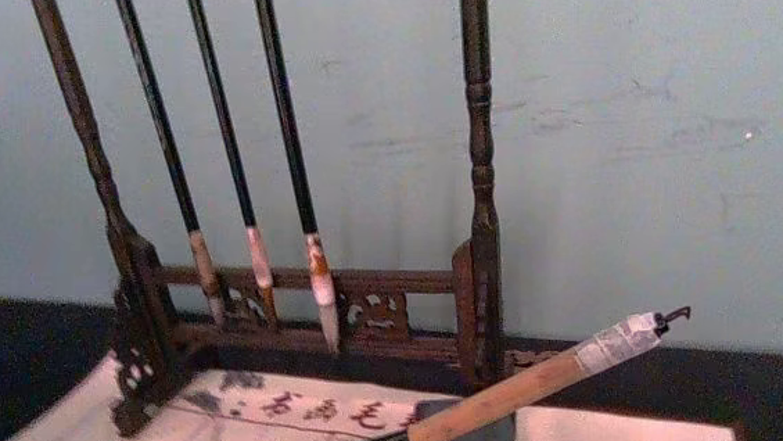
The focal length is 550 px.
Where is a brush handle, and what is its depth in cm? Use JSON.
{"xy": [634, 336], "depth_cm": 20.6}
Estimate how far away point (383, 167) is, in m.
0.425
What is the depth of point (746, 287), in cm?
37.9
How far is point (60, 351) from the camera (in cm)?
52.1
